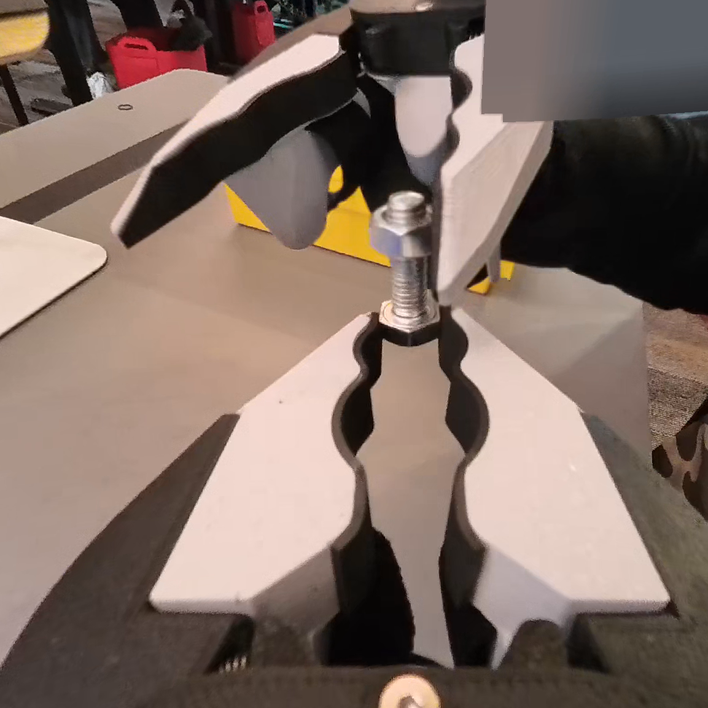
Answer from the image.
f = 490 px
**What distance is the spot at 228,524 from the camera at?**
The camera is 0.075 m from the spot at 228,524.

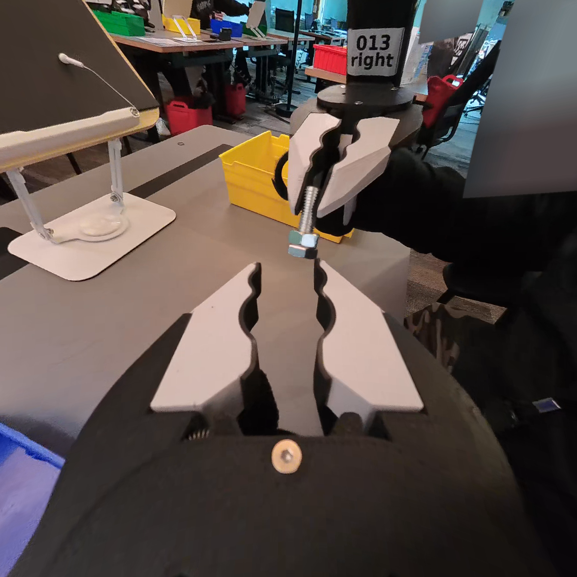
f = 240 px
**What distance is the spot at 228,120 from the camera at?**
The camera is 3.049 m from the spot at 228,120.

